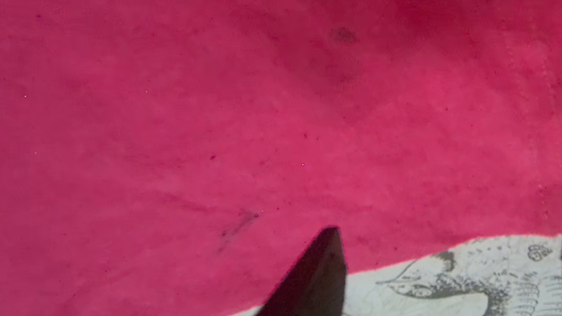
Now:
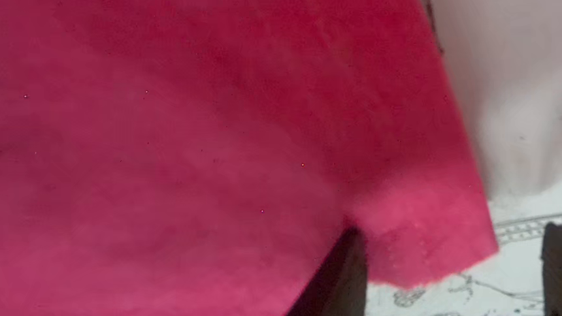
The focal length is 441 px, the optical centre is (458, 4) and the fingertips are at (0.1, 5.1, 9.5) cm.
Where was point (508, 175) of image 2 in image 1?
out of view
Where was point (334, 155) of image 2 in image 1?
[522, 116]
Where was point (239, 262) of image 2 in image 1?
[439, 187]
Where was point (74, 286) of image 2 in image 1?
[345, 179]
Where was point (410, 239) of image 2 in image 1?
[558, 195]
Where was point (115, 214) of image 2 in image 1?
[384, 133]
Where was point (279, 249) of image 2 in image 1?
[465, 184]
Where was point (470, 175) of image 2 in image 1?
out of view
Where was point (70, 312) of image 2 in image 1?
[335, 197]
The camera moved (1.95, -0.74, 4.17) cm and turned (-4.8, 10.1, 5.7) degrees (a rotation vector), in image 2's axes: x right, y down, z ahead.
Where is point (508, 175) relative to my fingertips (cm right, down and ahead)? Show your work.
In image 1: out of view, so can't triangulate
Depth ≈ 9.9 cm
Right of the camera ≈ 1.1 cm
Down from the camera ≈ 3.6 cm
From the fingertips = (right, down, depth) - fingertips = (1.1, 3.6, 9.9) - (0.1, 5.1, 9.5) = (1.0, -1.5, 0.4) cm
Would closing now pinch that exact spot? maybe
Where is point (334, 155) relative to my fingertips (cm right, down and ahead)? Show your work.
In image 1: (522, 116)
Lens distortion: small
With the camera's turn undone = (522, 116) rotated by (4.8, -10.1, -5.7) degrees = (452, 73)
Shift in x = 452 - 334 = 118 px
Pixels from centre = 452 - 458 = -6 px
Depth = (focal length × move right - pixels from centre × move ahead) / shift = (441 × 1.95 - (-6) × 4.17) / 118 = (859.95 - (-25.02)) / 118 = 884.97 / 118 = 7.5 cm
Right of the camera ≈ -2.1 cm
Down from the camera ≈ 2.4 cm
From the fingertips = (right, down, depth) - fingertips = (-2.1, 2.4, 7.5) - (0.1, 5.1, 9.5) = (-2.2, -2.7, -2.0) cm
Would closing now pinch that exact spot? no
